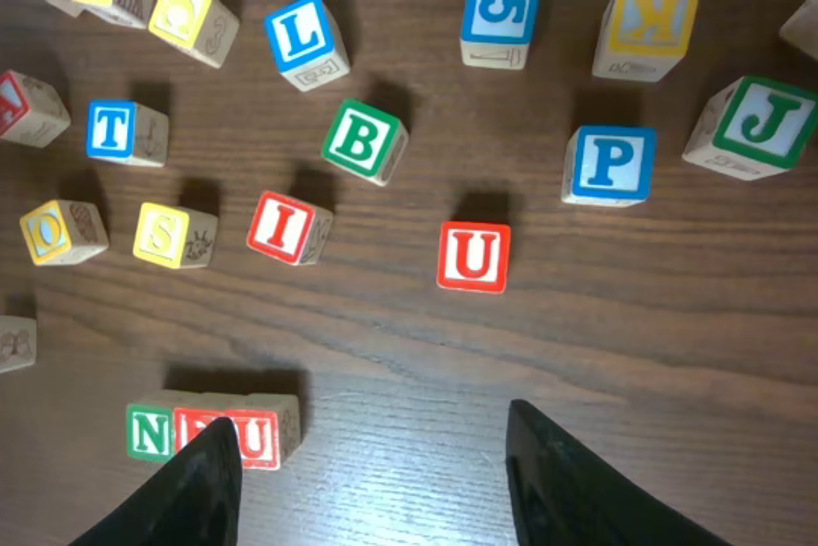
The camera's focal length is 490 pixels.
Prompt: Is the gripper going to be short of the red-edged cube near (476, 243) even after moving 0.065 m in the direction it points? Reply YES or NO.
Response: YES

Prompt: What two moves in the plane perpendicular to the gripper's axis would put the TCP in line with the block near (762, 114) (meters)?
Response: 0.156 m to the right and 0.048 m up

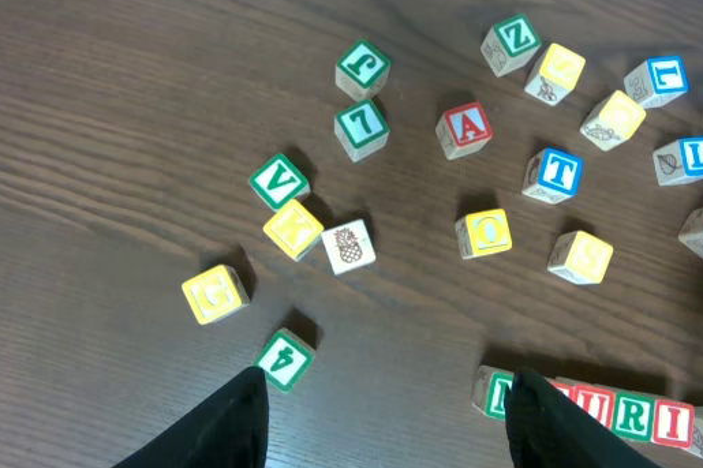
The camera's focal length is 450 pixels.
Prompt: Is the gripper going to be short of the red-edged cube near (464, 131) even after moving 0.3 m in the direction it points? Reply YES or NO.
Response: NO

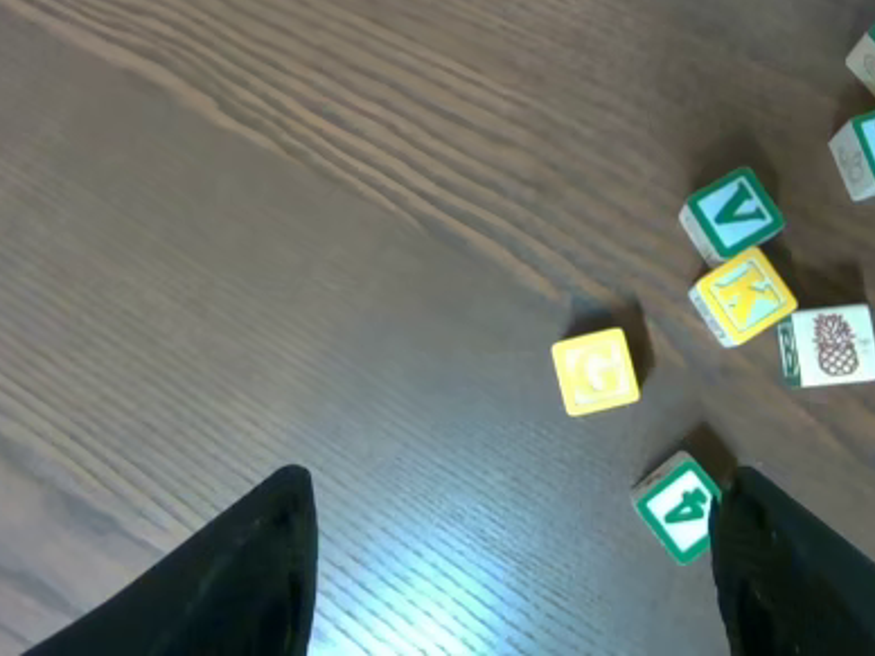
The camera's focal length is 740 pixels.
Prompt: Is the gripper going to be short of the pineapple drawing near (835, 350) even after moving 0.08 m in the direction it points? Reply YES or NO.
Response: YES

